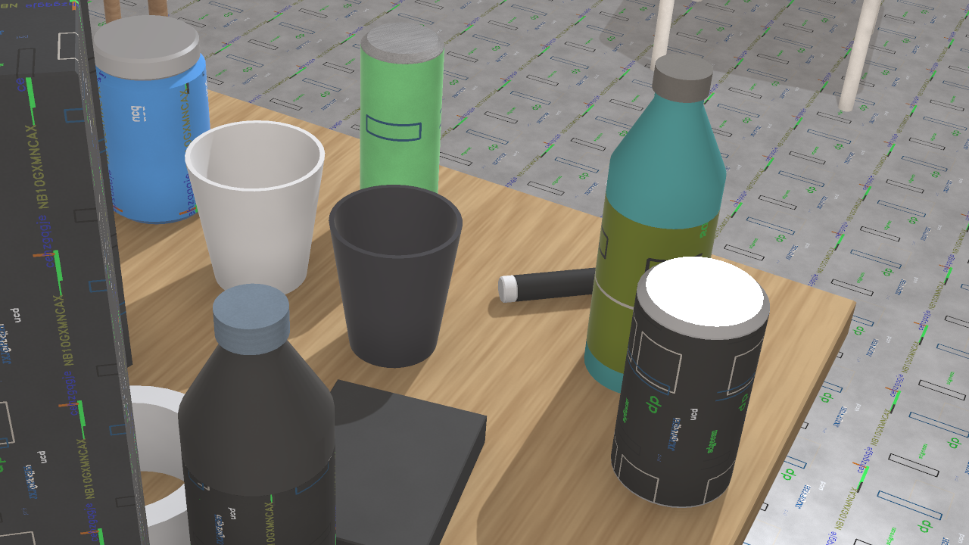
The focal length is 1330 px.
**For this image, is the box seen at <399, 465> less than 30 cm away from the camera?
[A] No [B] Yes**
[A]

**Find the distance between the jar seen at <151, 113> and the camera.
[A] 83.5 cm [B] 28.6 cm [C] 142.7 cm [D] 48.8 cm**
[A]

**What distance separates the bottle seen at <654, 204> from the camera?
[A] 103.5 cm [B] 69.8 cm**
[B]

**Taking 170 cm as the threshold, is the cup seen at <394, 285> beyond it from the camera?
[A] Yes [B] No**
[B]

